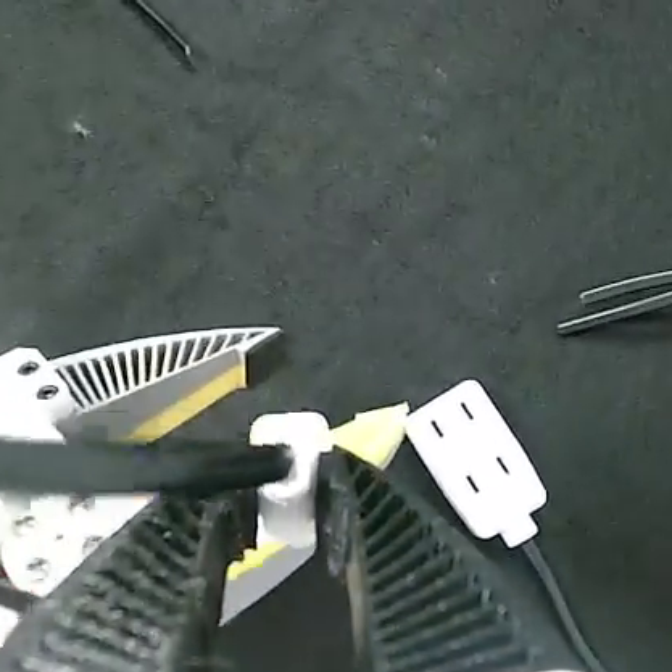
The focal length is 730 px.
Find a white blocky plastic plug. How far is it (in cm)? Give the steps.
Position in the image: (474, 458)
Edge pixels: (437, 399), (526, 538)
Size in the image = sqrt((526 - 437)**2 + (538 - 399)**2) = 165 px
Actual size ~ 5.5 cm
Depth = focal length * actual size / size in the image = 730 * 5.5 / 165 = 24.3 cm
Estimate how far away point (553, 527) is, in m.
0.255
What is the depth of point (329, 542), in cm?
12.4
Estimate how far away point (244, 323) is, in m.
0.283
